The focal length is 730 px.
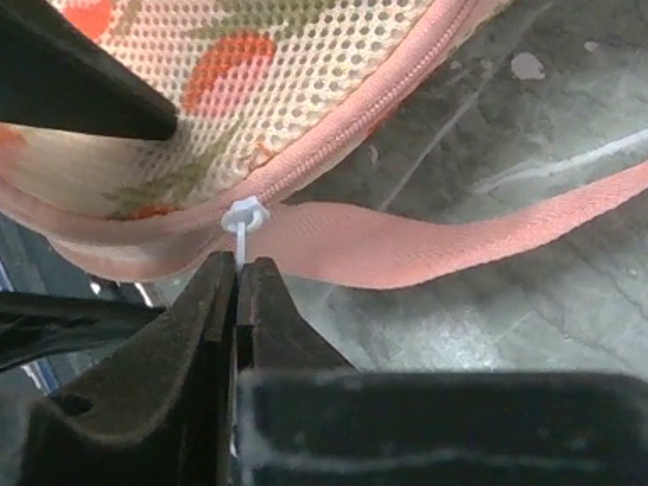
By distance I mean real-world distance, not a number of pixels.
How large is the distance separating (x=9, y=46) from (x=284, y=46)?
0.06 m

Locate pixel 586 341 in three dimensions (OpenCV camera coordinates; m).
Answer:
(0.059, 0.022, 0.173)

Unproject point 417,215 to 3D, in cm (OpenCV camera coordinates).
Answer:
(2.4, -0.8, 19.5)

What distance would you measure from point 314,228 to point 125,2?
0.08m

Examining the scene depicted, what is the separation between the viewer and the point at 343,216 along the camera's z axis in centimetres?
19.9

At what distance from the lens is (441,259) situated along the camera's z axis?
0.18 meters

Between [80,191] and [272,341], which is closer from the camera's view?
[272,341]

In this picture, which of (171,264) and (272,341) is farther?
(171,264)

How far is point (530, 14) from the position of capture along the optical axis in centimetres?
17.8

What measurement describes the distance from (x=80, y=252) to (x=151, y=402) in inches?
4.82

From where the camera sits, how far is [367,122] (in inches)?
5.86

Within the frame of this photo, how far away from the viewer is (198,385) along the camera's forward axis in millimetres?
85

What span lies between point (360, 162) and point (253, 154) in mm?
55

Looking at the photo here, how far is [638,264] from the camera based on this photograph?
0.17 meters

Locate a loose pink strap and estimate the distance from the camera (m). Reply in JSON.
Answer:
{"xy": [647, 174], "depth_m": 0.166}

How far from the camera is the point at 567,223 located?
0.17 metres

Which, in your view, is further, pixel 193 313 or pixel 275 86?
pixel 275 86

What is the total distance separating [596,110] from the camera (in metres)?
0.17
